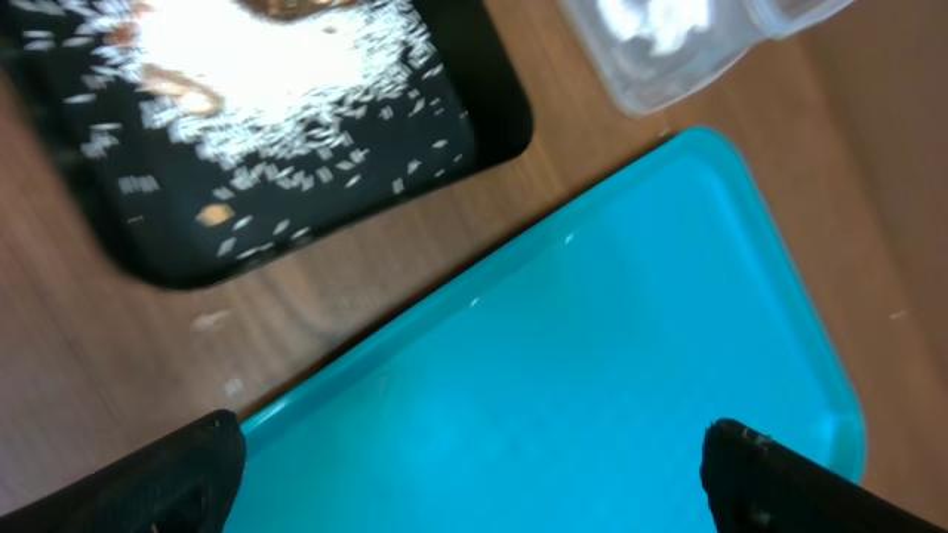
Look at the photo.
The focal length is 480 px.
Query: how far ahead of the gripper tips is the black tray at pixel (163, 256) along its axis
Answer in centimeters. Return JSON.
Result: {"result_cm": 9.8}
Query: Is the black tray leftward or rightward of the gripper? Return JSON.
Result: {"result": "left"}
